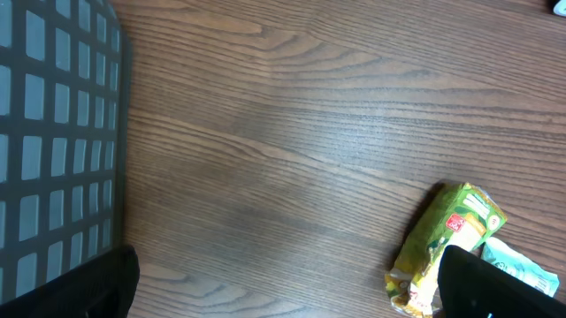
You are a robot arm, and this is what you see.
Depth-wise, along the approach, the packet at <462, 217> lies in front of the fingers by 0.144 m.
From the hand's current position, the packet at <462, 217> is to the right.
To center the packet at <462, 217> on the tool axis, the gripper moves 0.166 m to the right and 0.092 m down.
